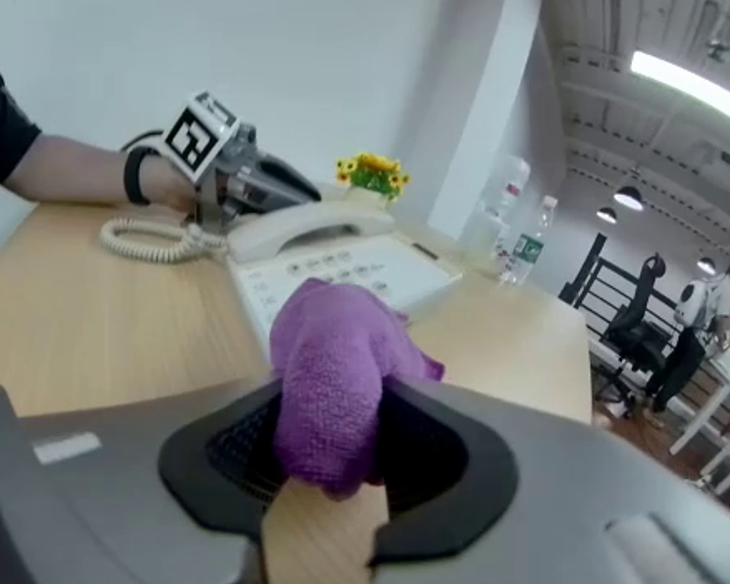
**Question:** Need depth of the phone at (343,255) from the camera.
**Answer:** The depth is 0.256 m.

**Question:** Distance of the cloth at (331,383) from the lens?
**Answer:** Somewhere near 0.080 m.

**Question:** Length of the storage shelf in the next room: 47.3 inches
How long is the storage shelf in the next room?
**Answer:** 47.3 inches

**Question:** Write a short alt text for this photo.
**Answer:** Two grippers work at a wooden desk in an open office, seen from the wrist of one of them.

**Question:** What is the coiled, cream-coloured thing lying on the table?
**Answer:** It is the curly cord of a telephone handset.

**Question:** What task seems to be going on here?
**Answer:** Wiping down a desk phone

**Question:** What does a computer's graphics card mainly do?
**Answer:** It processes and produces the images that are shown on the screen.

